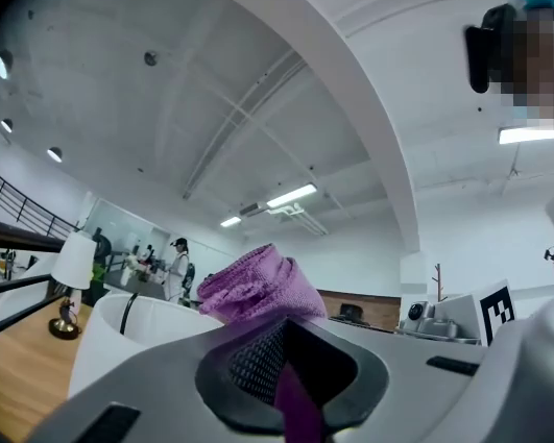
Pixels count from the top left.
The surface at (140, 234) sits 4.84 metres from the camera.
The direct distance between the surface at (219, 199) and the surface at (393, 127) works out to 5.07 metres.
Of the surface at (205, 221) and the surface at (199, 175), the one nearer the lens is the surface at (199, 175).
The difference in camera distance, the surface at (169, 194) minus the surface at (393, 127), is 4.46 metres.
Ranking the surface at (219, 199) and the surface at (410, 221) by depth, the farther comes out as the surface at (219, 199).
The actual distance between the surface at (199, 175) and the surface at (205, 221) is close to 2.28 metres.
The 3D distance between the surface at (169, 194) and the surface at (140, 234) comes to 1.83 metres.
